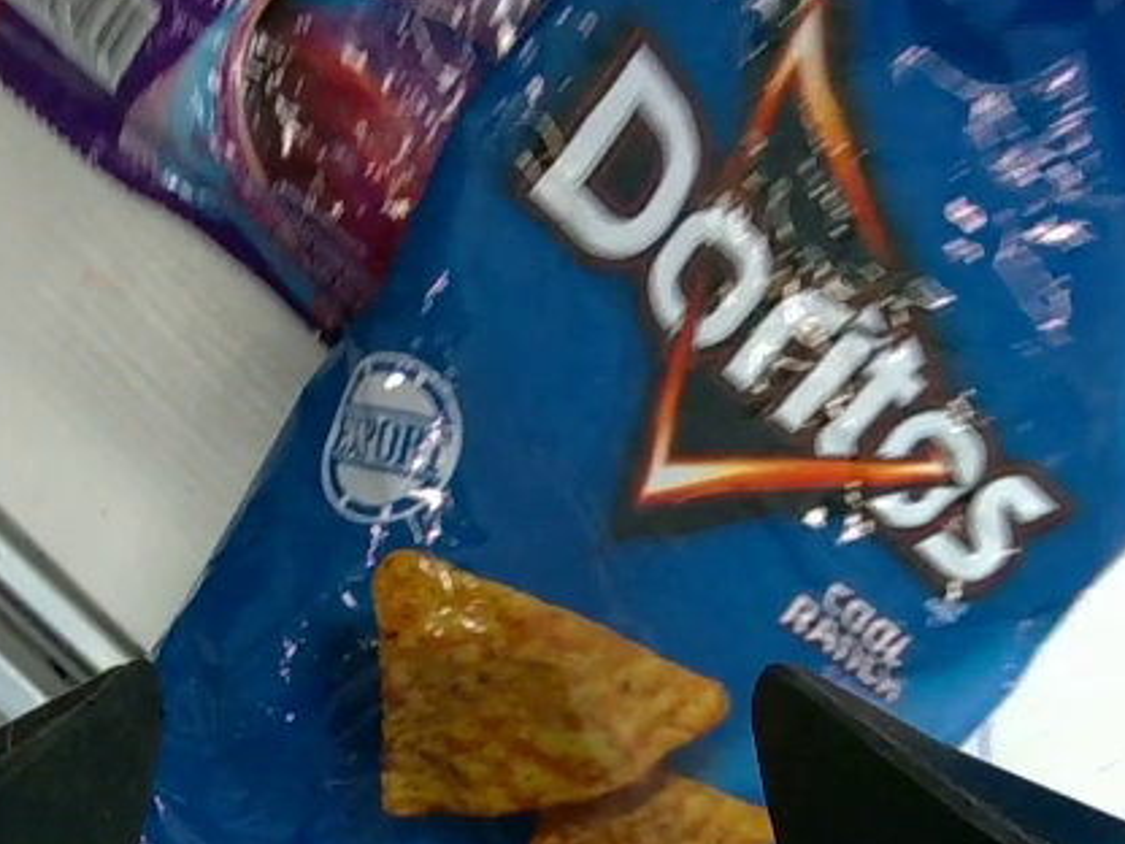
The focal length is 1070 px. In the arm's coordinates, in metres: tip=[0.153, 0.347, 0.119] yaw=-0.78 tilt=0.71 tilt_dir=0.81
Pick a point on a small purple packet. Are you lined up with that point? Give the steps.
Small purple packet: at (266, 60)
Going straight down, the gripper lands at: (461, 626)
Error right in the image ≈ -0.036 m
Error up in the image ≈ 0.101 m
Image right, in the arm's axes = (cos(yaw), sin(yaw)) = (cos(-0.78), sin(-0.78)) = (0.711, -0.703)
Image up, in the arm's axes = (-sin(yaw), cos(yaw)) = (0.703, 0.711)
Move = error right · image right + error up · image up = -0.036 · (0.711, -0.703) + 0.101 · (0.703, 0.711) = (0.045, 0.097) m
New position = tip + move = (0.153, 0.347) + (0.045, 0.097) = (0.198, 0.444) m
Length of the move = √(0.045² + 0.097²) = 0.107 m
Lined up (within 0.02 m)? 0.107 ≥ 0.02, so no
